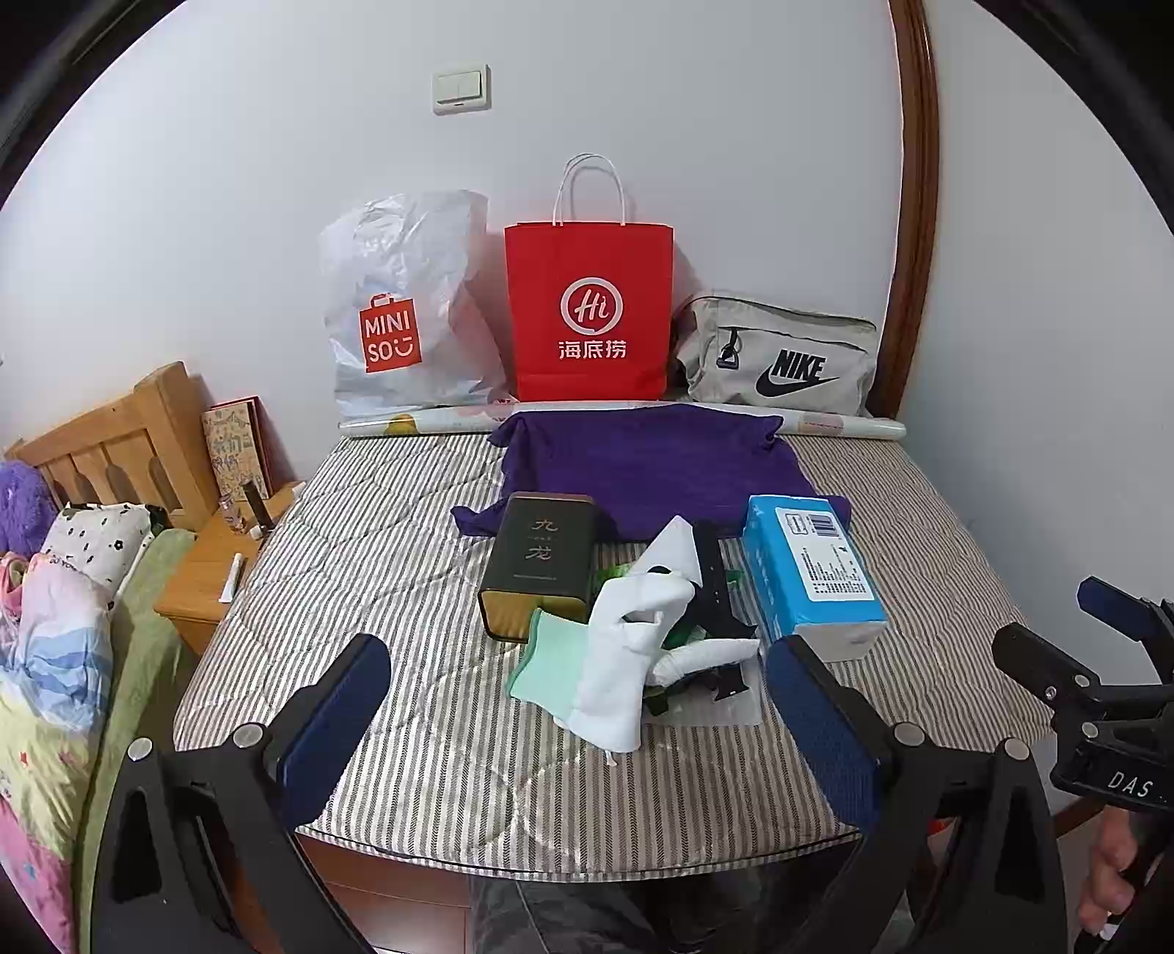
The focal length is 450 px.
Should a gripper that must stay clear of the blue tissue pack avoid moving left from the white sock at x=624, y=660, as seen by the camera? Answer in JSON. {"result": "no"}
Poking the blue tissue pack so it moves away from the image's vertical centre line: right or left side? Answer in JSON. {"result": "left"}
